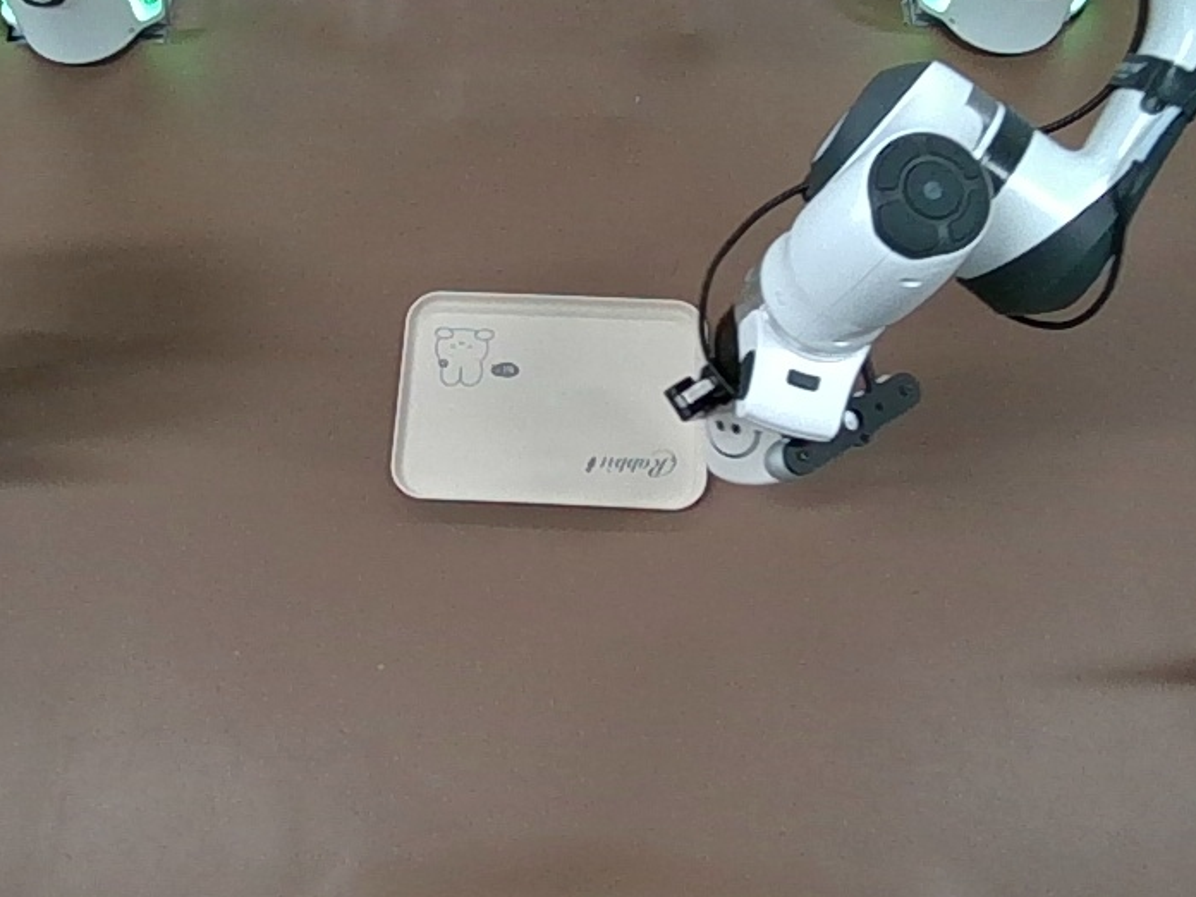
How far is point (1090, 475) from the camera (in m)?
1.092
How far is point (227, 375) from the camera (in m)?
1.150
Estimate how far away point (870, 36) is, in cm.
128.7
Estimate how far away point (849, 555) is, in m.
1.067
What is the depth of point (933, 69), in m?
0.658
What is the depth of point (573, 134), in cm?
123.1
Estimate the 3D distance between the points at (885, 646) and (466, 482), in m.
0.421
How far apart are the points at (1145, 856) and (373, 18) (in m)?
1.137
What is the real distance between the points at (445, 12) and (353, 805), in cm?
85.2
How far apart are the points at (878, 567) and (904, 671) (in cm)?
9.7
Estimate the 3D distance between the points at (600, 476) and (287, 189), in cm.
46.3
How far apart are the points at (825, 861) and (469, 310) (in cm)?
61.4
